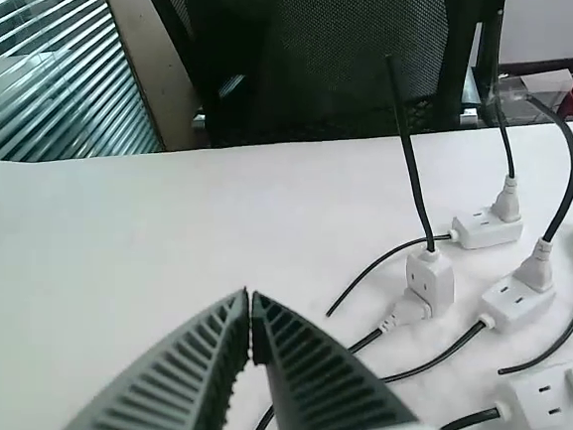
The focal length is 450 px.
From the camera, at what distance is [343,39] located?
21.35 inches

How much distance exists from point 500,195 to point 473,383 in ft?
0.459

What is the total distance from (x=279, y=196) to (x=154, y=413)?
309mm

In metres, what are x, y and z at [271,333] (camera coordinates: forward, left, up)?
(0.113, 0.004, -0.029)

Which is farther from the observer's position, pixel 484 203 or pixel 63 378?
pixel 484 203

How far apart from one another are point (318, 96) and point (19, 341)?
0.444m

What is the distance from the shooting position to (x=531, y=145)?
0.398 meters

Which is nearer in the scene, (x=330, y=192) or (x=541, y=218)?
(x=541, y=218)

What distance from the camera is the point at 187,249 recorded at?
0.358 meters

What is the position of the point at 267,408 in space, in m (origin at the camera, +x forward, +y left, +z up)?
(0.263, 0.011, -0.112)

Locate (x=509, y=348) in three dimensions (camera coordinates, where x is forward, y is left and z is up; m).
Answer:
(0.273, -0.131, -0.078)

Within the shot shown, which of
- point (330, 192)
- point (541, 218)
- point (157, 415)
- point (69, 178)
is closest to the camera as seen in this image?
point (157, 415)

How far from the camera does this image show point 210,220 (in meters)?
0.378

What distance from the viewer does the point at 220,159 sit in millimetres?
437

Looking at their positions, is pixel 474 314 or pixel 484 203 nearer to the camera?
pixel 474 314

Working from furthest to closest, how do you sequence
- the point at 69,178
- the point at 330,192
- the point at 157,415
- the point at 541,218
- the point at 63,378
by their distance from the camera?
1. the point at 69,178
2. the point at 330,192
3. the point at 541,218
4. the point at 63,378
5. the point at 157,415

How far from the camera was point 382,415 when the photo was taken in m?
0.087

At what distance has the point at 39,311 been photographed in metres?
0.331

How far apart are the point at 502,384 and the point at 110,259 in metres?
0.287

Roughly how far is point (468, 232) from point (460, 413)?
131 millimetres

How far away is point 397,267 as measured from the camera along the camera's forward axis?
32.2 cm

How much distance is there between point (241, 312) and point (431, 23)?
49.1 cm

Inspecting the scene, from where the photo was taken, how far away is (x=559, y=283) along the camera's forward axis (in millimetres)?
300
